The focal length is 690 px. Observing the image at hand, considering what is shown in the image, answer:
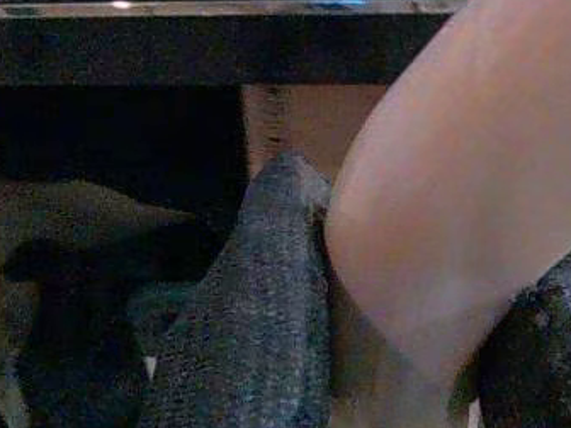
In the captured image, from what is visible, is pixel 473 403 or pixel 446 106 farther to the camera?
pixel 473 403

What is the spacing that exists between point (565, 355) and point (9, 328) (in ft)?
3.245

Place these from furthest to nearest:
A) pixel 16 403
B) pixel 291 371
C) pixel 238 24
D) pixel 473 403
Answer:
pixel 16 403 > pixel 238 24 > pixel 473 403 > pixel 291 371

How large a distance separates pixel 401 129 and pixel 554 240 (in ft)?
0.058

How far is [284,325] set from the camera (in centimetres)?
6.3

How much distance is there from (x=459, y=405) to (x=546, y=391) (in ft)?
0.068

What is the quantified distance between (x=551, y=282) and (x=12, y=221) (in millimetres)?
840

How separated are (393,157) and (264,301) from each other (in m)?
0.018

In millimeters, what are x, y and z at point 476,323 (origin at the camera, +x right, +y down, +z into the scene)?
(20, 11, 71)

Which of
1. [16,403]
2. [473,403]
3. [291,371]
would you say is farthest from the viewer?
[16,403]

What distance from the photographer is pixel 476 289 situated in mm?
68

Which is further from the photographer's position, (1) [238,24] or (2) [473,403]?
(1) [238,24]

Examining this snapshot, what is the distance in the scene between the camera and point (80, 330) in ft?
2.921

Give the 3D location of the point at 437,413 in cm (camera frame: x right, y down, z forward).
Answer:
(1.8, 2.3, 8.1)

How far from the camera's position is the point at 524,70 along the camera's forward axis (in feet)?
0.185

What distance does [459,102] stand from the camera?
2.37 inches

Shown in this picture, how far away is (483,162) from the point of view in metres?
0.060

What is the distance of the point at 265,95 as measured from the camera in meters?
0.611

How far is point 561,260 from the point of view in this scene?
6.7 cm

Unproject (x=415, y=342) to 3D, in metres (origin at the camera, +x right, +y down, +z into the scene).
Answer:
(0.014, 0.013, 0.073)

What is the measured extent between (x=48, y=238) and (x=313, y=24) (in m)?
0.512

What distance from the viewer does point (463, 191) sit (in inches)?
2.46
